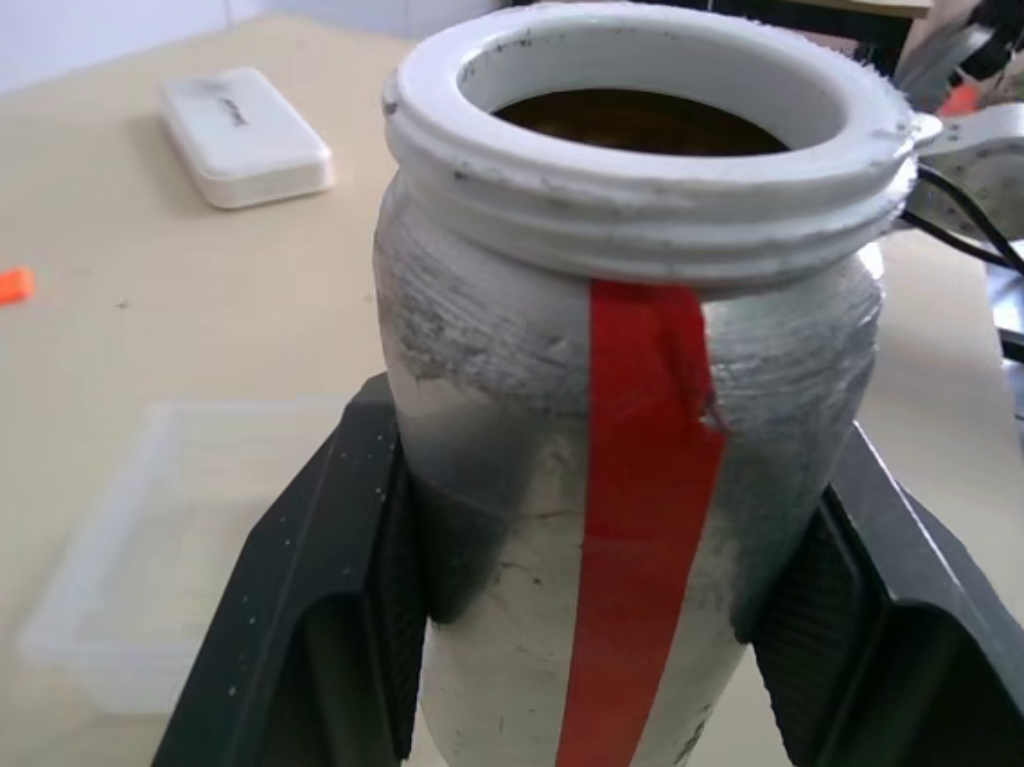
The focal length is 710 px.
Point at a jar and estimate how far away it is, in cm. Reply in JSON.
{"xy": [627, 336], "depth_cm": 5.3}
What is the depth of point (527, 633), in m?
0.07
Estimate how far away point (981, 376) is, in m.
0.35
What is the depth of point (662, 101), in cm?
6.9
